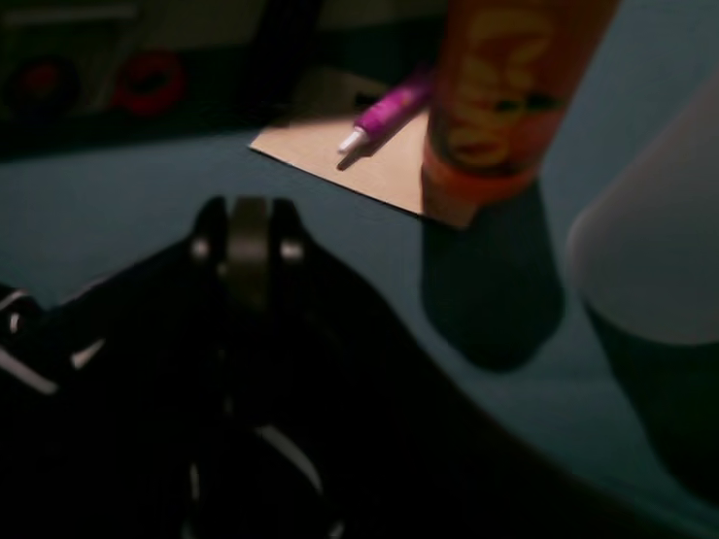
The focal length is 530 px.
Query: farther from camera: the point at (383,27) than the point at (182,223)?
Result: Yes.
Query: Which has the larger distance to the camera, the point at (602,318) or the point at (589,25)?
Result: point at (602,318)
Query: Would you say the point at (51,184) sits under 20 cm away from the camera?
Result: No.
